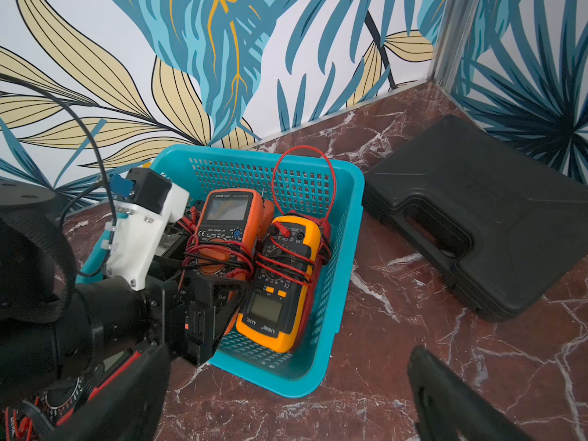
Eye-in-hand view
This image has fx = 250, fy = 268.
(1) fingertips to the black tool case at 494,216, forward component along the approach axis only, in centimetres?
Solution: Approximately 20.9 cm.
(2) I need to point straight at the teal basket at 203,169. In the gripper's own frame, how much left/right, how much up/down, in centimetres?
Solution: Aligning the claw with the teal basket at 203,169 in the tool frame takes 14.8 cm to the left and 3.8 cm down.
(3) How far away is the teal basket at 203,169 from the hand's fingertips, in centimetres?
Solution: Distance is 40.0 cm.
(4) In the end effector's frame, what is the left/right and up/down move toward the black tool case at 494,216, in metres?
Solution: Move 0.254 m to the right and 0.046 m down.
